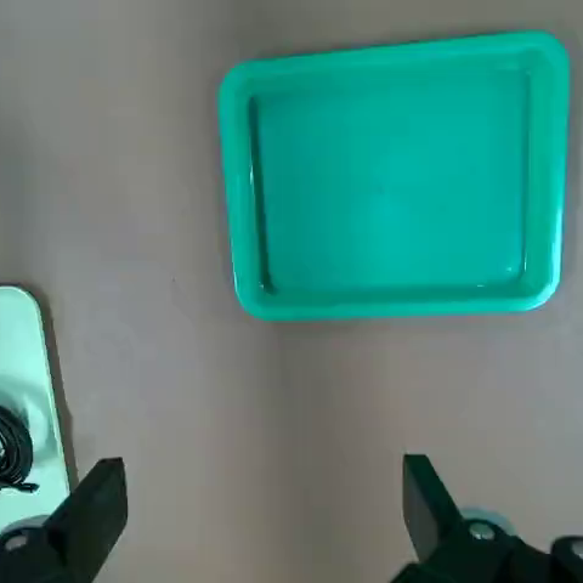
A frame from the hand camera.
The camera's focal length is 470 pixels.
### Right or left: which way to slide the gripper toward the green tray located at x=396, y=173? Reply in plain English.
Right, judging by the image.

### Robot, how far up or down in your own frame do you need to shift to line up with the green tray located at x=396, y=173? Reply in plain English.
A correction of 14.1 centimeters up.

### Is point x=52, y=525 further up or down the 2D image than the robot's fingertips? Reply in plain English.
Point x=52, y=525 is further down in the 2D image.

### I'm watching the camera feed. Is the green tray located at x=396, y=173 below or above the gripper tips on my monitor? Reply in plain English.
The green tray located at x=396, y=173 appears above the gripper tips in the shot.

